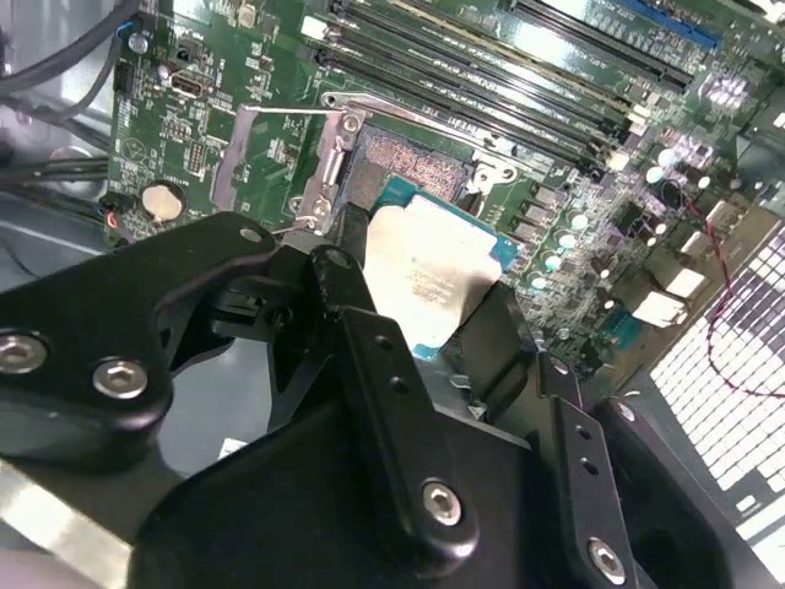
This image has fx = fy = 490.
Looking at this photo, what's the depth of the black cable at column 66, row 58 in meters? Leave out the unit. 0.175
